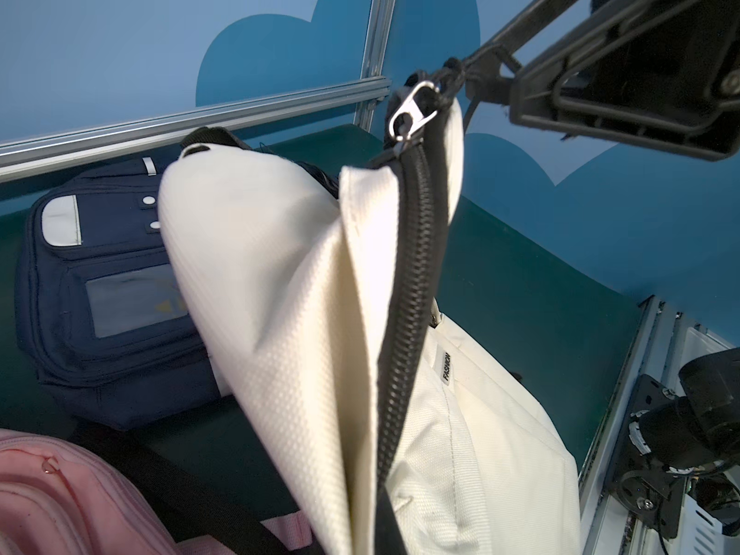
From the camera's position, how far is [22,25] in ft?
1.12

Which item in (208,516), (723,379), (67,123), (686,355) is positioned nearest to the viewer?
(208,516)

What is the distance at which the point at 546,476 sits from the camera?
11.90 inches

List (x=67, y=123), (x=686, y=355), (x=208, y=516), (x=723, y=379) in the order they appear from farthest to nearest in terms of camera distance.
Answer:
(x=686, y=355) > (x=67, y=123) > (x=723, y=379) > (x=208, y=516)

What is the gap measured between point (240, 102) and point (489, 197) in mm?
510

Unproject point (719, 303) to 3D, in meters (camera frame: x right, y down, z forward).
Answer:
(0.550, 0.039, 0.509)

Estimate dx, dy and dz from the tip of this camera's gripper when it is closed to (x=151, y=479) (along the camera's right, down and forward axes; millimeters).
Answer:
(-179, 103, 151)

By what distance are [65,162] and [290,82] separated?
395 millimetres

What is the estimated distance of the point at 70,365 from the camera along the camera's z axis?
0.24m

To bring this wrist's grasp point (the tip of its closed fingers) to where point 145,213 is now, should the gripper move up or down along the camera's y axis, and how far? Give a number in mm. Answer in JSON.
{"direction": "up", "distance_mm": 125}

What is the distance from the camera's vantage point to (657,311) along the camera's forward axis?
0.54 meters

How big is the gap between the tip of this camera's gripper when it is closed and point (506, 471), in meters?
0.25

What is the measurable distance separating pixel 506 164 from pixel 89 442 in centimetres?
70.8

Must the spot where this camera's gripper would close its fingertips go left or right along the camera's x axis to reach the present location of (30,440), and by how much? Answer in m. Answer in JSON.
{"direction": "left", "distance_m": 0.229}

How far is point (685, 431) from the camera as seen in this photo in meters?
0.33

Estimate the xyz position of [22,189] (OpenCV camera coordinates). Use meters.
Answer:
(-0.443, -0.105, 0.380)

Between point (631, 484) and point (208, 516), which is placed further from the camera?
point (631, 484)

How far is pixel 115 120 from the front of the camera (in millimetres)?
447

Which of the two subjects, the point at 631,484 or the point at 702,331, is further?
the point at 702,331

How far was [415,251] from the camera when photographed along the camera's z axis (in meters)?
0.09

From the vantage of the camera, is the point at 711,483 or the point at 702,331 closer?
the point at 711,483

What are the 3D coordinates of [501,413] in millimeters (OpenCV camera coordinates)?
(130, 128, 310)

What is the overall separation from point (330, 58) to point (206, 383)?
63.4 cm

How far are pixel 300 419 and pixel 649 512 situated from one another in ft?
1.44

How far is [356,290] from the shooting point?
0.08 metres

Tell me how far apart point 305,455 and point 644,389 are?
0.52 m

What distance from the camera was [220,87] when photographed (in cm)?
53.3
